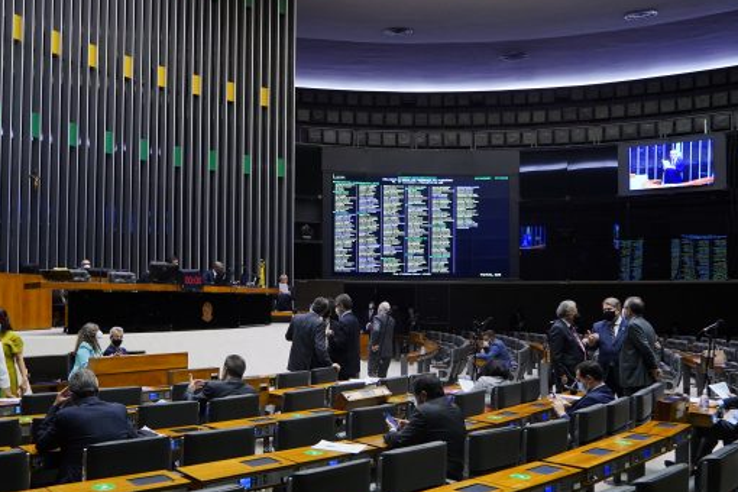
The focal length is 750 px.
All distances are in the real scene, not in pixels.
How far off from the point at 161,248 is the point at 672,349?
350 inches

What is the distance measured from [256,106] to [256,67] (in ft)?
2.34

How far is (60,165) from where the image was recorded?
11.3 m

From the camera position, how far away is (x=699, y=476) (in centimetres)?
346

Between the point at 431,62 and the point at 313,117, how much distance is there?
3.49 metres

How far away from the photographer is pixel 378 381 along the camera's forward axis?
21.9 feet

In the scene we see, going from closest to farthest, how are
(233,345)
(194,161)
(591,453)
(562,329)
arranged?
(591,453)
(562,329)
(233,345)
(194,161)

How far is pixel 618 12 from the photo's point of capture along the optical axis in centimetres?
1582

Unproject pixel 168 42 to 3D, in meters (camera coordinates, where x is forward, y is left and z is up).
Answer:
(12.76, 3.40, 3.43)

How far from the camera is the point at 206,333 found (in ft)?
30.1

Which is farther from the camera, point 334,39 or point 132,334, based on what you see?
point 334,39

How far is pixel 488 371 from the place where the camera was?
7.11 meters

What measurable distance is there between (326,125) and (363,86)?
357cm

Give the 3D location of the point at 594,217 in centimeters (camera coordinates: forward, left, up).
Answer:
(1675, -491, 60)

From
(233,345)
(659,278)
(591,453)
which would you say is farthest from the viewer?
(659,278)

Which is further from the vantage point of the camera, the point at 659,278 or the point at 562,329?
the point at 659,278

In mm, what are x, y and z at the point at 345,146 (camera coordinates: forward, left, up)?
(16754, 539, 2183)

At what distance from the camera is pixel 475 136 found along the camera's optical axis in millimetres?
17565

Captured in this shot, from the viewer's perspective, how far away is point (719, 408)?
17.4 ft

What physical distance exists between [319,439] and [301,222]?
1221 cm

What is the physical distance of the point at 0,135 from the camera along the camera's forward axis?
10601mm

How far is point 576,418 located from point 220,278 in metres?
6.84
